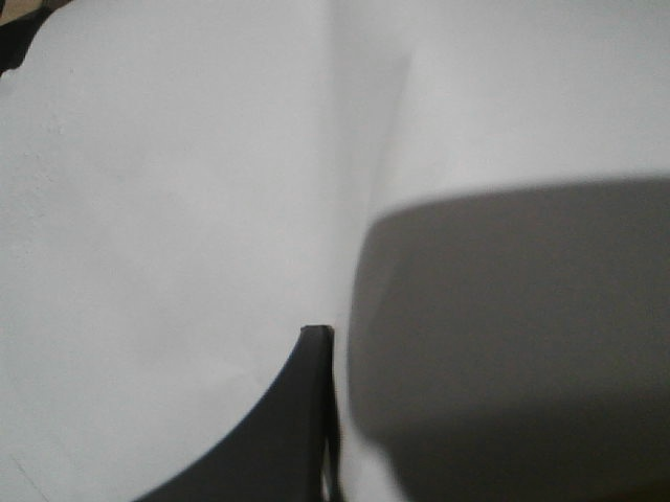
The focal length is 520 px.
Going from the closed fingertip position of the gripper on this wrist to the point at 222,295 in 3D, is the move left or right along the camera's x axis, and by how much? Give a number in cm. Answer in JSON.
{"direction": "left", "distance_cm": 3.9}

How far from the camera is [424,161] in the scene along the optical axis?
0.528 ft

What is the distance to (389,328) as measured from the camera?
0.149 meters

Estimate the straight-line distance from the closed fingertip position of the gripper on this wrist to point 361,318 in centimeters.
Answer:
3.1

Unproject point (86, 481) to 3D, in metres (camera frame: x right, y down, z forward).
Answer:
(-0.086, 0.085, 0.181)

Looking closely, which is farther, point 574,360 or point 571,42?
point 571,42

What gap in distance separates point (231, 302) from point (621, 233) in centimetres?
12.0

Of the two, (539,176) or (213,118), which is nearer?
(539,176)

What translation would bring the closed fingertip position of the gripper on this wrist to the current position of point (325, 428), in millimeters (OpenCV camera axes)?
(-2, 3, -30)

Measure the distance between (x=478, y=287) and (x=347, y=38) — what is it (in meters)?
0.101

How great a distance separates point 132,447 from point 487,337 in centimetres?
12.5

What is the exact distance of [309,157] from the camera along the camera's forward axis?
18.1 cm

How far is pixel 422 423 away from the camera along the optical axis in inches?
5.43

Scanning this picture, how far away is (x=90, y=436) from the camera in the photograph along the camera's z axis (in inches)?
7.24

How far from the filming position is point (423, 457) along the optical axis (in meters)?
0.135

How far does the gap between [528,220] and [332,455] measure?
3.17 inches

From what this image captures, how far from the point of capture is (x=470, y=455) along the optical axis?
131 millimetres

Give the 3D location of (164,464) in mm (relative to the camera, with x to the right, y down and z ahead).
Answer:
(-57, 76, 175)

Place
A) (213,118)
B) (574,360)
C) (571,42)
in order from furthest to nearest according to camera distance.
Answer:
(213,118) > (571,42) > (574,360)

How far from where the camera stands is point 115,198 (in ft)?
0.660

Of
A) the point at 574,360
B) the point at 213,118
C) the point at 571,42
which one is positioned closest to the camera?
the point at 574,360

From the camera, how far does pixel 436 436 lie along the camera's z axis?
0.136 metres

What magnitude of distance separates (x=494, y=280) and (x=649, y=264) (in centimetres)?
3.8

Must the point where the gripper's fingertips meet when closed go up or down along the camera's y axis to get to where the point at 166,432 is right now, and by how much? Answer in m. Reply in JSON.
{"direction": "down", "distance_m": 0.036}

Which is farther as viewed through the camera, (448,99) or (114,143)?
(114,143)

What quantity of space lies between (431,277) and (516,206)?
0.031m

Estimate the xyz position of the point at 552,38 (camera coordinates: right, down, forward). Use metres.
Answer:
(0.066, -0.061, 0.159)
